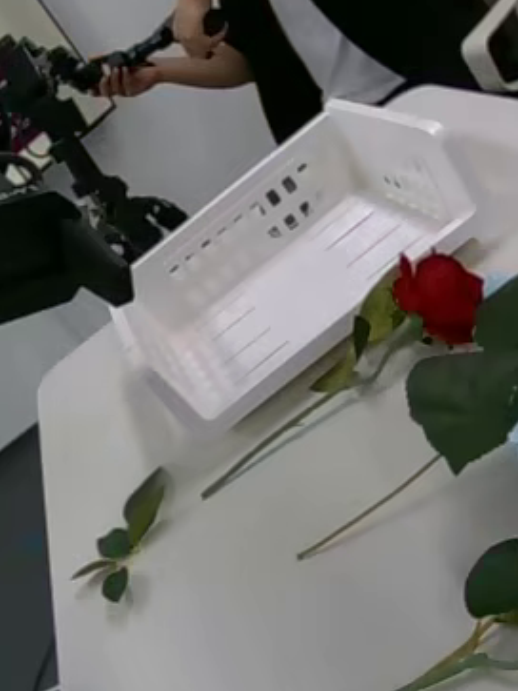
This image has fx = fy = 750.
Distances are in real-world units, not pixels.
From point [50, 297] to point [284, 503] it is 32.2cm.
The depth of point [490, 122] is 90.2cm.
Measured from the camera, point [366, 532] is 57.0cm away.
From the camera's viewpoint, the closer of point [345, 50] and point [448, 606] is point [448, 606].
